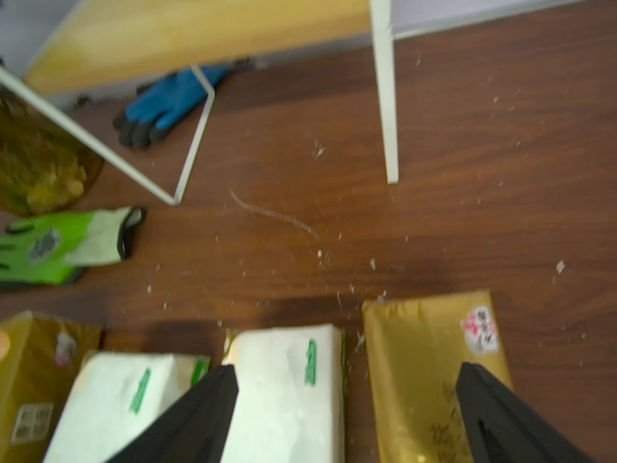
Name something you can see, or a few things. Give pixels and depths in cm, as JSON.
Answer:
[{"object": "gold box", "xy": [415, 360], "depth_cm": 14.7}, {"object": "white box", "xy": [287, 381], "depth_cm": 18.1}]

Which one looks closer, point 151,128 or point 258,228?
point 258,228

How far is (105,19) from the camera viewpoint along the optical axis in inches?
9.30

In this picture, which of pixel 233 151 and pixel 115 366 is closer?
pixel 115 366

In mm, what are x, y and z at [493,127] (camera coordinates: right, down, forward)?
(221, -115, 288)

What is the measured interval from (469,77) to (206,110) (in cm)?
40.6

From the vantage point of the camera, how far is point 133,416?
20.4 cm

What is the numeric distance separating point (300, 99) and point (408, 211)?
0.825 ft

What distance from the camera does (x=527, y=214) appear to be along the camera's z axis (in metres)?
0.24

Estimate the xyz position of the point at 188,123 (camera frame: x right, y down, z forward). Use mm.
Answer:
(-200, -171, 464)

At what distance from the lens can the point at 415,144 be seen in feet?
1.02

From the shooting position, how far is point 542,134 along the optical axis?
26.6cm

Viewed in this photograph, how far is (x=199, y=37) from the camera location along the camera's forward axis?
191mm

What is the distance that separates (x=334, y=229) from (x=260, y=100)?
27.1cm

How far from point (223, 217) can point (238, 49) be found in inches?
7.70

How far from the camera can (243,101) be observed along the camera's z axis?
451mm

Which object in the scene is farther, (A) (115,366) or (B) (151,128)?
(B) (151,128)

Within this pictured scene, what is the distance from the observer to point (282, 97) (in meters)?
0.43
